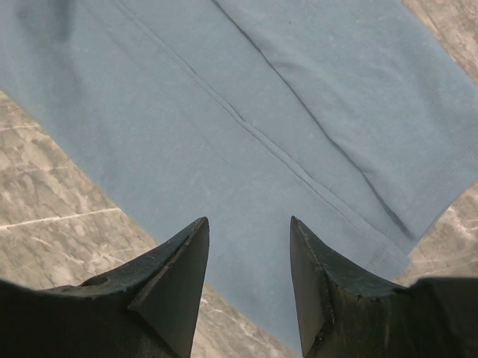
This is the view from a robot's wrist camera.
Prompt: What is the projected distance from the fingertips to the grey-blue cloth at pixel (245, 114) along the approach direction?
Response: I'd say 12.3 cm.

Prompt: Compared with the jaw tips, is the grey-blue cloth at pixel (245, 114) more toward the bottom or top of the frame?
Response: The grey-blue cloth at pixel (245, 114) is nearer the top of the frame than the jaw tips.

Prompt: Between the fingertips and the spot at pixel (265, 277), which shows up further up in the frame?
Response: In the frame, the fingertips appear further up.

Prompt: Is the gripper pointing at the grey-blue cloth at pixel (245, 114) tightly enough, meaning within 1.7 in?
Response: Yes

